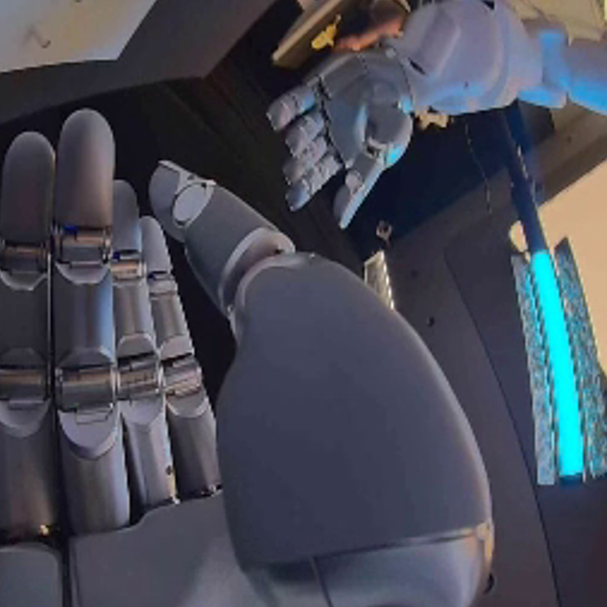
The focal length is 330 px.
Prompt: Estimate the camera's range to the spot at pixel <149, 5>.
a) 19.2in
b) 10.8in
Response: b)

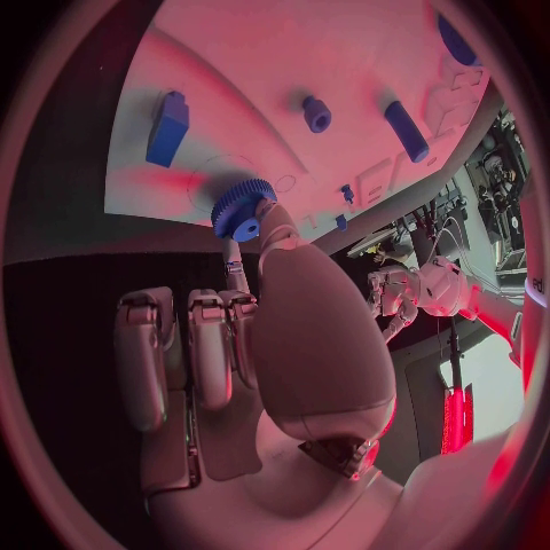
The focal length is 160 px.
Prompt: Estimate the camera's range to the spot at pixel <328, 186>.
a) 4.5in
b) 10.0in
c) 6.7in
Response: c)

